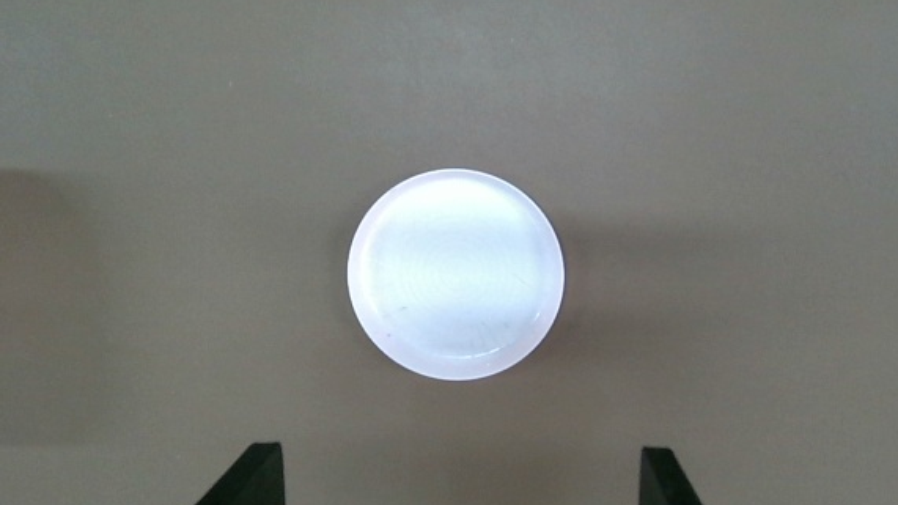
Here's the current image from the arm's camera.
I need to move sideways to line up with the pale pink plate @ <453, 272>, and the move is three centimetres left.
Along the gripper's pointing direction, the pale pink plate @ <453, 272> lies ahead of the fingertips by thirty-seven centimetres.
